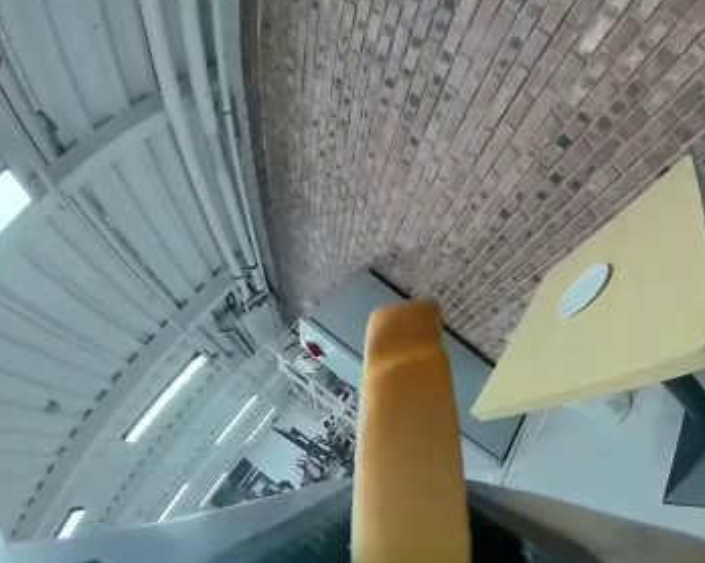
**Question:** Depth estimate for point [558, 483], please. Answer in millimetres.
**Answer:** 1027 millimetres

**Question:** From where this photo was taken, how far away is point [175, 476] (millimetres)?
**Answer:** 4650 millimetres

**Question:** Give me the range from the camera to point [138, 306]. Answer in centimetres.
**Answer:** 263.2 centimetres

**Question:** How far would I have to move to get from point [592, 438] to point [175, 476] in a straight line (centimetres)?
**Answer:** 637.8 centimetres

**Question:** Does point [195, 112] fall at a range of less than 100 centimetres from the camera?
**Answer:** No

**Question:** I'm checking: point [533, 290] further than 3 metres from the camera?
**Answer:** No

